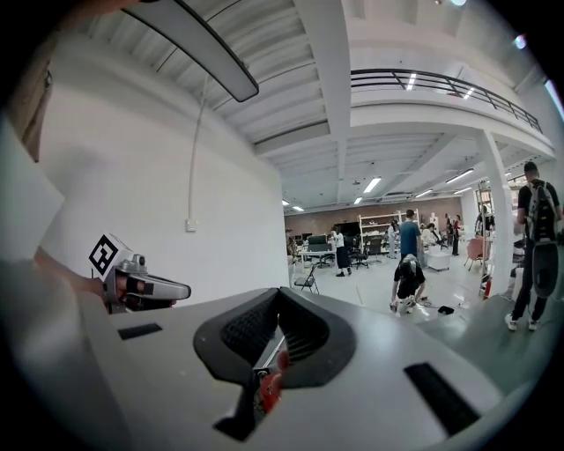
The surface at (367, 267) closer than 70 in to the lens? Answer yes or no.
No.

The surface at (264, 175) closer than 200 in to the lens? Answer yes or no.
Yes.

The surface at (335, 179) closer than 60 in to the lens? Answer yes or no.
No.

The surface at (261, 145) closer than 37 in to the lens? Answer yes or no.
No.

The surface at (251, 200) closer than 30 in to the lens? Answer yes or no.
No.

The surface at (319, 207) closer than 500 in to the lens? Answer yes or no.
Yes.

